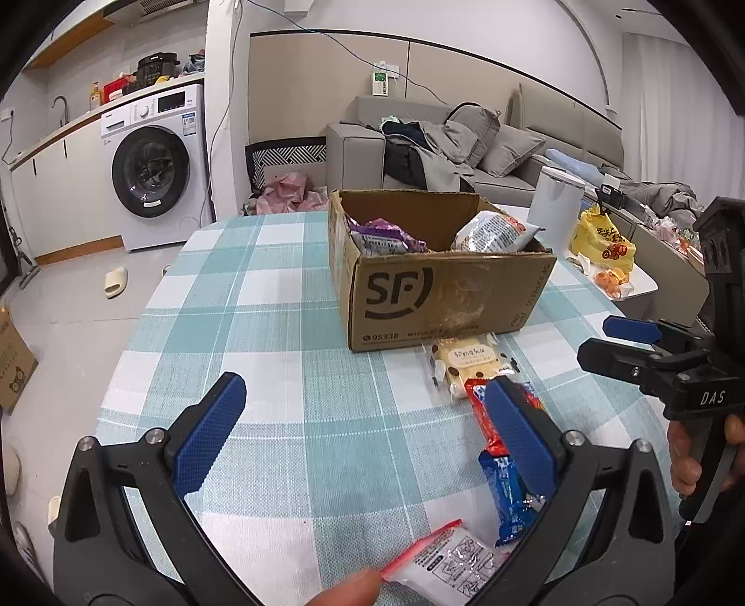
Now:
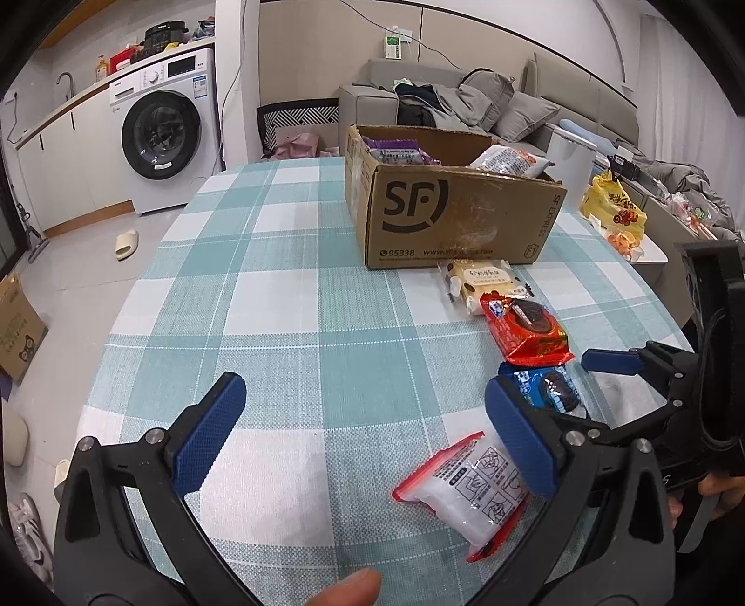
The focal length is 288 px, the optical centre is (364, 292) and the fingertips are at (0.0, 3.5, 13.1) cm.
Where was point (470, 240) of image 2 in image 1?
[456, 319]
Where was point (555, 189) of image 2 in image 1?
[544, 260]
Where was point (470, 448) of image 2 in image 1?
[447, 536]
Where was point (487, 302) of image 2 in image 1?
[471, 387]
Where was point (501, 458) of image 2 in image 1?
[476, 545]
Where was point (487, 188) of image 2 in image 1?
[473, 270]
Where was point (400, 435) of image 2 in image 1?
[384, 522]
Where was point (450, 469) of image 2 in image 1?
[428, 556]
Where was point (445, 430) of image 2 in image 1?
[427, 516]
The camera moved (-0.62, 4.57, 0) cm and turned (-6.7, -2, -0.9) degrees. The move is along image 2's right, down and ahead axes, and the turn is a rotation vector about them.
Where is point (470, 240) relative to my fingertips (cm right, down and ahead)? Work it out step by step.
Match in image 1: (456, 319)
Lens distortion: too large to triangulate
Estimated depth ~ 25.8 cm
Right of the camera ~ 10.1 cm
Down from the camera ~ -4.9 cm
Offset = (right, down, depth) - fingertips = (10.1, -4.9, 25.8) - (0.0, 3.5, 13.1) = (10.1, -8.4, 12.7) cm
Between the fingers? no
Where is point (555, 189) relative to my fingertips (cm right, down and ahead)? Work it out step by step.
Match in image 1: (544, 260)
Lens distortion: too large to triangulate
Estimated depth ~ 22.4 cm
Right of the camera ~ 18.8 cm
Down from the camera ~ -10.0 cm
Offset = (right, down, depth) - fingertips = (18.8, -10.0, 22.4) - (0.0, 3.5, 13.1) = (18.8, -13.5, 9.3) cm
Between the fingers? no
